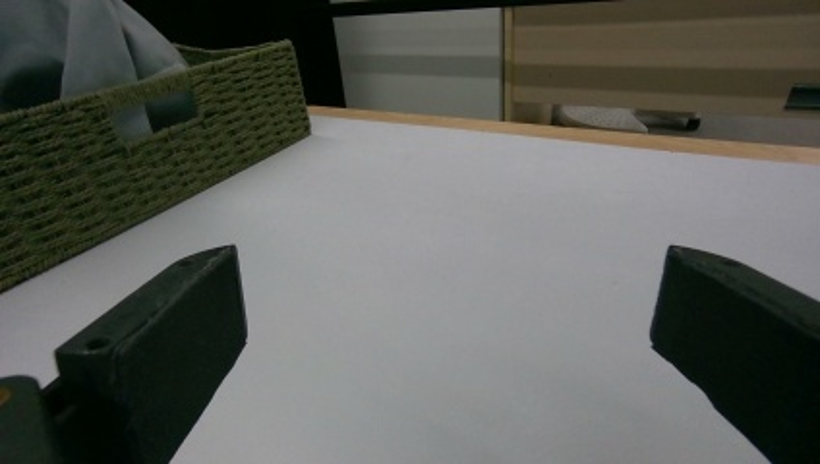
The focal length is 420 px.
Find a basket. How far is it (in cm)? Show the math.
Pixel: (89, 182)
Edge pixels: (106, 90), (165, 207)
Apparent span = sqrt((165 - 106)**2 + (207 - 90)**2) = 131 px
Real span ~ 11.6 cm
Distance = focal length * real span / apparent span = 420 * 11.6 / 131 = 37.2 cm
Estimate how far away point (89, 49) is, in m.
0.35
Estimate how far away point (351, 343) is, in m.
0.24
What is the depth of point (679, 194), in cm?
33.9
